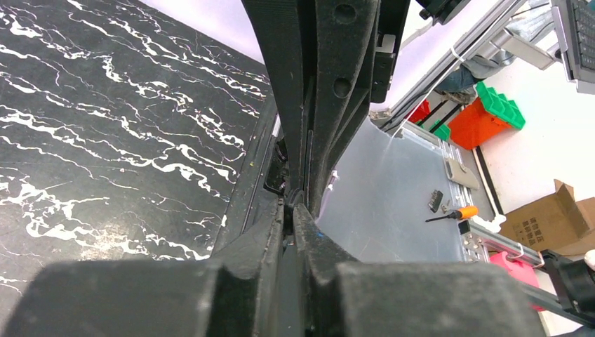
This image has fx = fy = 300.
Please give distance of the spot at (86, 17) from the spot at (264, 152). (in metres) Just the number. 0.425
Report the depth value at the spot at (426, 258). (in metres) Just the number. 0.627
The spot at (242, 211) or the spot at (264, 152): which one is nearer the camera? spot at (242, 211)
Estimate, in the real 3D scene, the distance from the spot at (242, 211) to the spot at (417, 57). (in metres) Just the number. 0.542
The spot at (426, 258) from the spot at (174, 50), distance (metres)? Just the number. 0.678
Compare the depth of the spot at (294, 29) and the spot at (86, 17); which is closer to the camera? spot at (294, 29)
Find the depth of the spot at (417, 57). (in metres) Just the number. 0.706
